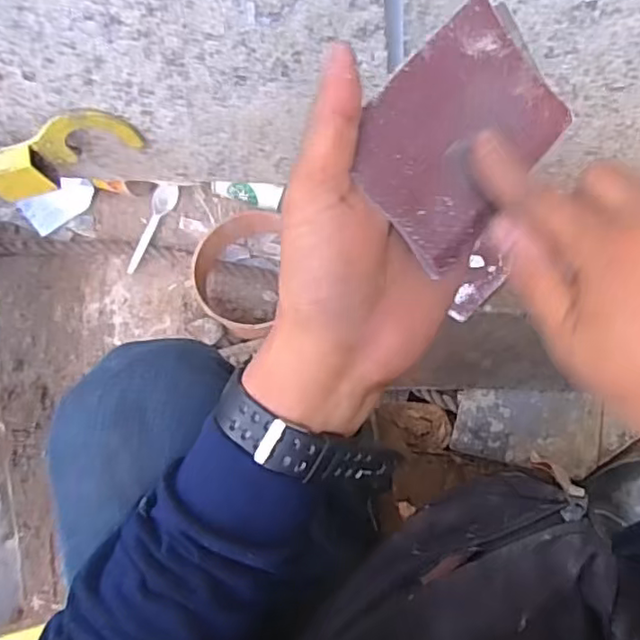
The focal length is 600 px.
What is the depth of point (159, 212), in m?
0.833
